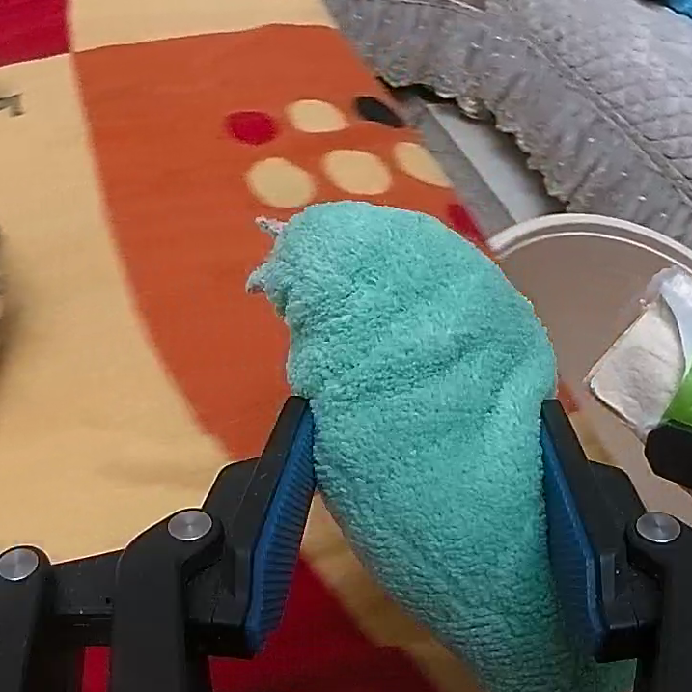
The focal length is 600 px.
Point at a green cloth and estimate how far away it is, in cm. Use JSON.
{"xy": [431, 416], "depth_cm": 10.2}
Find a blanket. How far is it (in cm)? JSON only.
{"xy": [200, 242], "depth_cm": 24.9}
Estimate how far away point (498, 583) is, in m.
0.093
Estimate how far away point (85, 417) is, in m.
0.185
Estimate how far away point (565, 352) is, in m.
0.524
